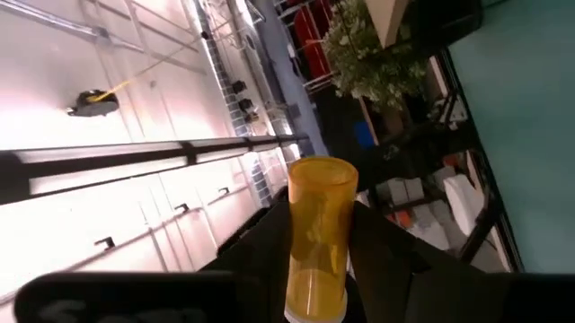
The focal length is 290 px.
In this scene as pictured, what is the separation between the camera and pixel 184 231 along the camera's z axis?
117.11 inches

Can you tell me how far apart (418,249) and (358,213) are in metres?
0.027

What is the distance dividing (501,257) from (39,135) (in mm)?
2665

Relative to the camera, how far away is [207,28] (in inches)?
167.19

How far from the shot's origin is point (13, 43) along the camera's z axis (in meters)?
2.071

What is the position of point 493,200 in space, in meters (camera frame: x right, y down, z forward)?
(0.382, 0.070, 0.536)

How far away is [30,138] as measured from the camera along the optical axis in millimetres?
1978

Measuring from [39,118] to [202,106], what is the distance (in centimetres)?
200.1

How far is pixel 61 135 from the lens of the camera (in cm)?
216.7

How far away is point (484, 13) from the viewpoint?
1.257 ft

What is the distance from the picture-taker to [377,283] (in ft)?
0.245

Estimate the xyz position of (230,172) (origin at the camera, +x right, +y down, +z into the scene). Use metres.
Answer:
(-0.792, 0.134, 3.958)

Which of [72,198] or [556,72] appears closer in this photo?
[556,72]

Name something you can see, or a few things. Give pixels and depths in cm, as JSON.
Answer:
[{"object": "orange bottle", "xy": [316, 238], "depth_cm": 9.4}]

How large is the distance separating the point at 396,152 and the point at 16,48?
108.96 inches

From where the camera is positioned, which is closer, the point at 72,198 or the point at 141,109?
the point at 72,198

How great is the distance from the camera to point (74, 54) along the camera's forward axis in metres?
2.473
